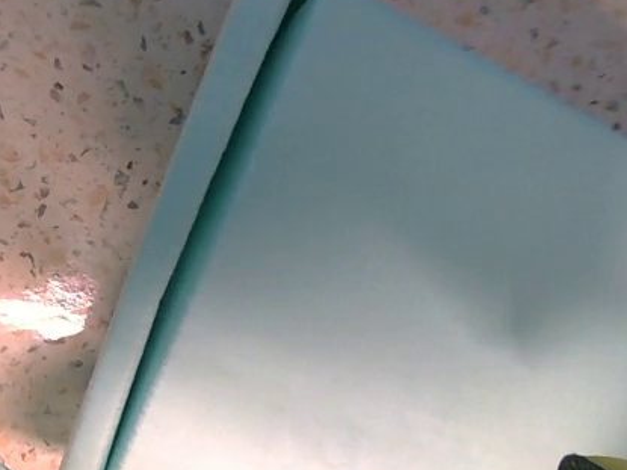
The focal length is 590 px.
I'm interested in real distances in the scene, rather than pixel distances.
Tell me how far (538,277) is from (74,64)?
97mm

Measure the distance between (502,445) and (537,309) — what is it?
0.099 ft

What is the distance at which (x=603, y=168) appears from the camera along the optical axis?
105mm

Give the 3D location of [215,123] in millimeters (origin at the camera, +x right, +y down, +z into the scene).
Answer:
(-15, -17, 88)

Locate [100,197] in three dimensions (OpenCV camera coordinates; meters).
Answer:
(-0.046, -0.008, 0.124)

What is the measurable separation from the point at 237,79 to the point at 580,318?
0.077 m

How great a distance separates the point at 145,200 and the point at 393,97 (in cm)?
6.1

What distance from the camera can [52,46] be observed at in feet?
0.367

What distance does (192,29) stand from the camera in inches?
4.64

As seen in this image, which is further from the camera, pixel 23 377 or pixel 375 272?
pixel 23 377

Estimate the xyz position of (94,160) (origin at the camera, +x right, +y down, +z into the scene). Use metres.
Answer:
(-0.046, -0.016, 0.121)

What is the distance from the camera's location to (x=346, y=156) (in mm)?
93

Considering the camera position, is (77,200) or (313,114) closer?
(313,114)

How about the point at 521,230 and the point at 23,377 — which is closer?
the point at 521,230

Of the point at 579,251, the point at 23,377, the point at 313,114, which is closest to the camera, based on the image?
the point at 313,114

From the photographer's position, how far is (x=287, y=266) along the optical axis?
96 millimetres

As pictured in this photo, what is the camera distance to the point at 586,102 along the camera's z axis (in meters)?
0.146

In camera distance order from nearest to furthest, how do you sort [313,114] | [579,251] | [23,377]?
1. [313,114]
2. [579,251]
3. [23,377]

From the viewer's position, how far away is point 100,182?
0.123 m

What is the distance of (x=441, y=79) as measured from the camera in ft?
0.308

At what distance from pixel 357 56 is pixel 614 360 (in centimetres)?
8.0

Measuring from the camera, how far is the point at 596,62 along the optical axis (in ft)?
0.470
